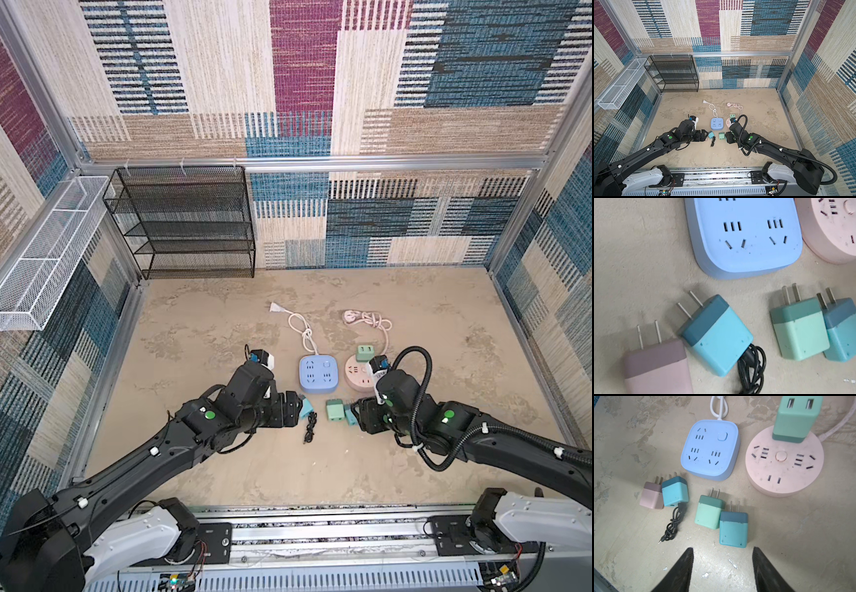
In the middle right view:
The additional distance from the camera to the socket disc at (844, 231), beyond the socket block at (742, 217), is 1.7 inches.
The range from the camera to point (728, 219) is 8.5 inches.
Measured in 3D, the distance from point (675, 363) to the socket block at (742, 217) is 4.7 inches.
